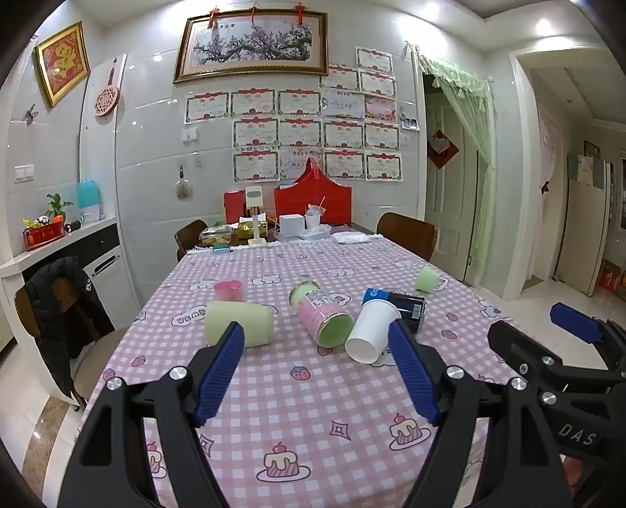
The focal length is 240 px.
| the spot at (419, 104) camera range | 137.2cm |
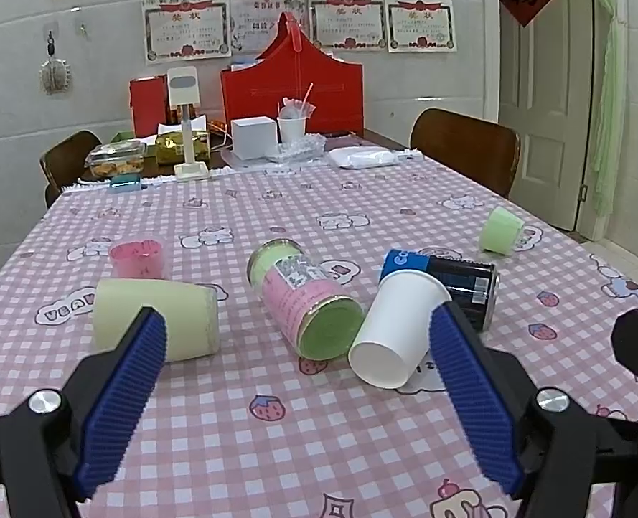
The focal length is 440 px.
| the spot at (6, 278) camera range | 49.4cm |
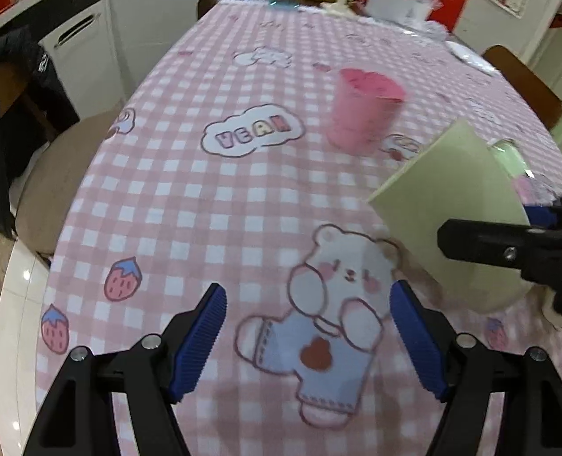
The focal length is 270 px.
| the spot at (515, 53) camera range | 81.3cm |
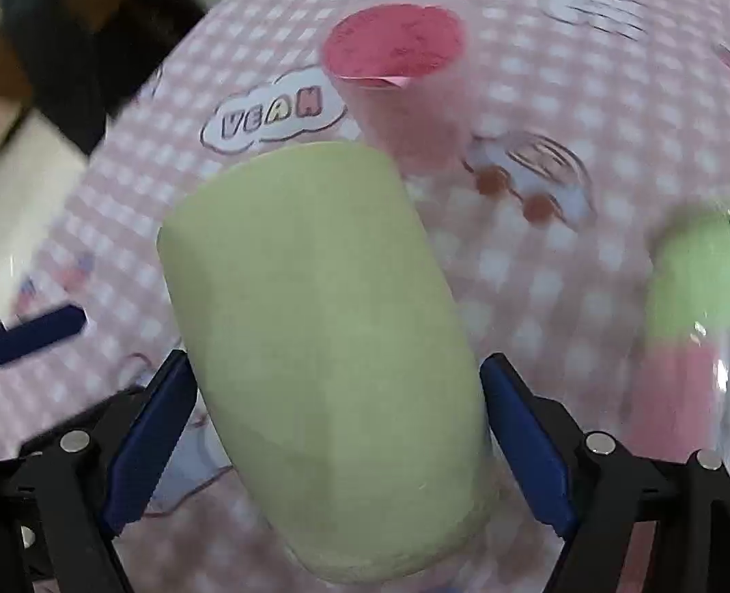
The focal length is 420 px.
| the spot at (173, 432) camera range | 9.5cm |
